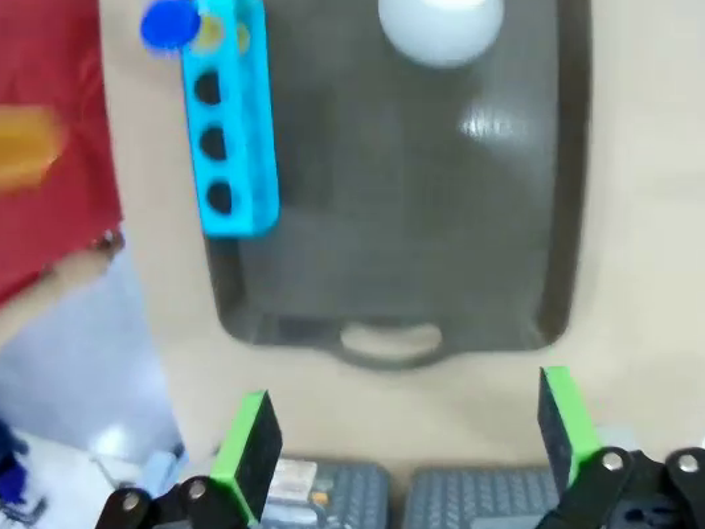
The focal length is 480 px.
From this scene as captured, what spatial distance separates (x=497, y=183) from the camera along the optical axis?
1.125 feet

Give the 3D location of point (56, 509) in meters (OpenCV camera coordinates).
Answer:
(-1.914, 1.583, 2.390)

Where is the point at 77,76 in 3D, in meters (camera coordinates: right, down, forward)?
(-0.262, -0.178, 0.380)

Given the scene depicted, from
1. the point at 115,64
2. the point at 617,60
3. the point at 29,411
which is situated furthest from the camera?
the point at 29,411

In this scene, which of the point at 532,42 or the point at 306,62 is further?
the point at 306,62

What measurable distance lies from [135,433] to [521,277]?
202.2 centimetres

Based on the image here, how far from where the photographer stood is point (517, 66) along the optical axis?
1.008 ft

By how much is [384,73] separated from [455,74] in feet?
0.167

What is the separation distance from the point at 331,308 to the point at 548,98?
0.791ft

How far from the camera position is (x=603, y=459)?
0.290ft

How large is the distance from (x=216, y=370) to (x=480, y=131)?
0.329 meters

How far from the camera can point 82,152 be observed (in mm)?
417

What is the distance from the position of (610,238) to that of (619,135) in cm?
8.4

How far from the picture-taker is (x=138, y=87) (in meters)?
0.355

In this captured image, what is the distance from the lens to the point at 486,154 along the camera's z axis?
336mm

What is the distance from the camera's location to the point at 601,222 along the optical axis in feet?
1.135

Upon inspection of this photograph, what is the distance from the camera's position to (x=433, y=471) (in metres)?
0.460

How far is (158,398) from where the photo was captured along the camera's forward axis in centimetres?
177.7

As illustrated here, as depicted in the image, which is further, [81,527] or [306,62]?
[81,527]

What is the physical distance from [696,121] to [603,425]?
303mm

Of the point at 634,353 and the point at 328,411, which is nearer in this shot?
the point at 634,353

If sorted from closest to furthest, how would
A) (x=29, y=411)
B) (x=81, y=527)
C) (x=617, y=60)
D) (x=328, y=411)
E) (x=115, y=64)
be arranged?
1. (x=617, y=60)
2. (x=115, y=64)
3. (x=328, y=411)
4. (x=29, y=411)
5. (x=81, y=527)

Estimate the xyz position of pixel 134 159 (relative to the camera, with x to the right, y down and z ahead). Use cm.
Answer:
(-18.9, -9.0, 38.0)
